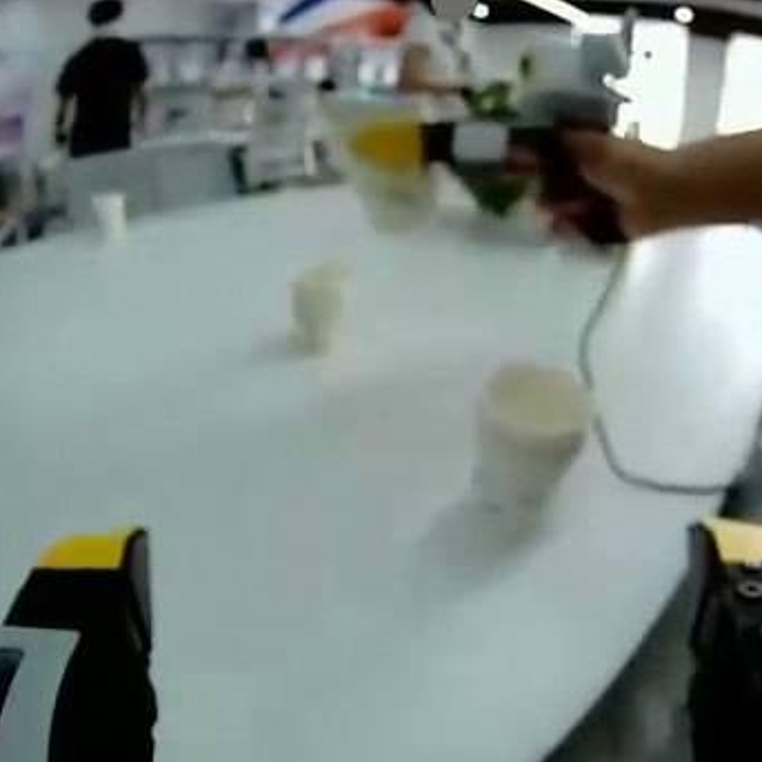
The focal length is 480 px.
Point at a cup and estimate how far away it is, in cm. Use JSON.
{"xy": [532, 412], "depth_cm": 28.2}
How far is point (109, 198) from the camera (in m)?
0.872
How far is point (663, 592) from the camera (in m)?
0.263
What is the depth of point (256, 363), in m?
0.510
